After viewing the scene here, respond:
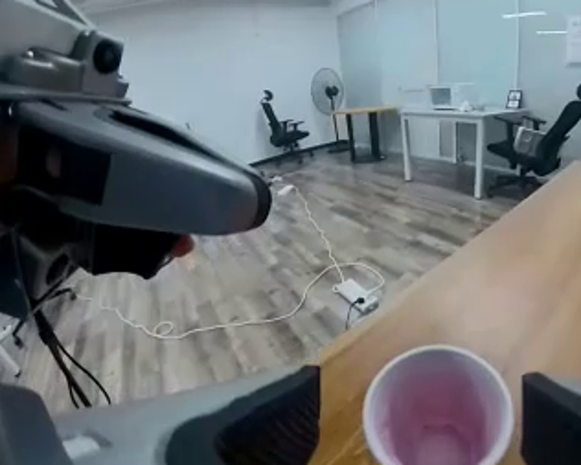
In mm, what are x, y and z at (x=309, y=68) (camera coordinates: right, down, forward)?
(163, -2866, 4672)

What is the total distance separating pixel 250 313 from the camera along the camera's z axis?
5.255 ft

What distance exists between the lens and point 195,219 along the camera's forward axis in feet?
0.366

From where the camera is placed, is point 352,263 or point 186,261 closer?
point 352,263

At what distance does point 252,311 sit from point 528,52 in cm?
338.2

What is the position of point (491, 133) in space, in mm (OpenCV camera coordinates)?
(1907, -1049, 2171)

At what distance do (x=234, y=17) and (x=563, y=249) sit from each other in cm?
533.1

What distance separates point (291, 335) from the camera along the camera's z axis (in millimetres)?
1356

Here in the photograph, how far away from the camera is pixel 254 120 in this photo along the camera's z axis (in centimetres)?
470.0

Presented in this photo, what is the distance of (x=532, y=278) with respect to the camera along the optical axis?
230 millimetres

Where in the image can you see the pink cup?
[440,418]

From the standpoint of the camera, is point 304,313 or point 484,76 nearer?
point 304,313

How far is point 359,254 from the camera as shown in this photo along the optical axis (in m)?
1.834

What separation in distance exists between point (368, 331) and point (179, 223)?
21.5 cm

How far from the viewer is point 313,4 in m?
4.323

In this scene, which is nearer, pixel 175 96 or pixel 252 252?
pixel 252 252

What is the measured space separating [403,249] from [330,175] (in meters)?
2.175

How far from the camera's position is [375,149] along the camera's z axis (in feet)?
13.098
